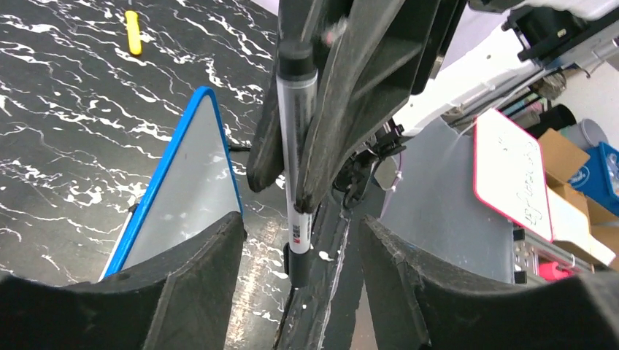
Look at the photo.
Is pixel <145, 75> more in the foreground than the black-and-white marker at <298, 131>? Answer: no
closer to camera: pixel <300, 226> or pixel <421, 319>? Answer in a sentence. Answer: It's pixel <421, 319>.
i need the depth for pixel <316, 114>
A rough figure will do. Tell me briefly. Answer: 0.09 m from the camera.
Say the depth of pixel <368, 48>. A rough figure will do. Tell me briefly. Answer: Roughly 0.09 m from the viewpoint.
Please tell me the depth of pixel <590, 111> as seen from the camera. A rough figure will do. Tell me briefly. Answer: 2.30 m.
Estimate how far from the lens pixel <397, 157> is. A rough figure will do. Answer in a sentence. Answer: I'd estimate 0.70 m.
